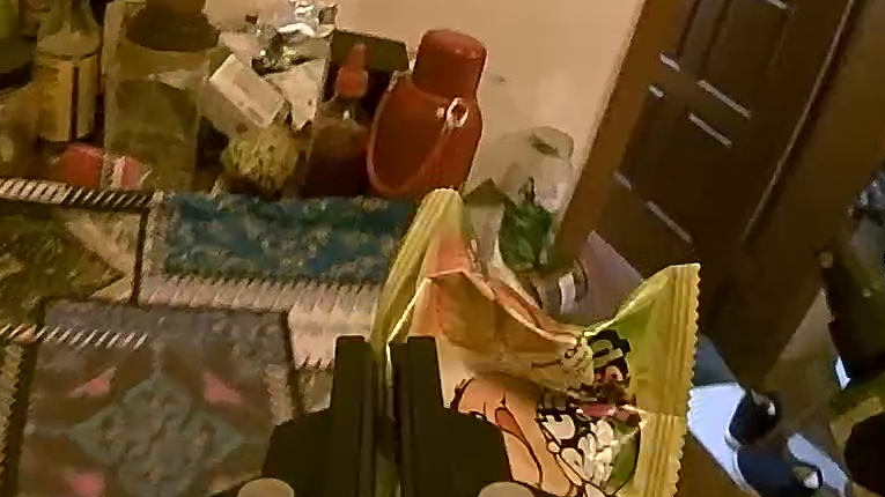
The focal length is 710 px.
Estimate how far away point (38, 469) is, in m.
0.38
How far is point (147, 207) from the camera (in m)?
0.61
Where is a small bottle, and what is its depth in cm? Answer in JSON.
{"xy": [71, 32], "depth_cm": 63.3}
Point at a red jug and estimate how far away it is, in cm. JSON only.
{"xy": [423, 138], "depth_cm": 64.6}
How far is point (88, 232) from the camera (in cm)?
57.6
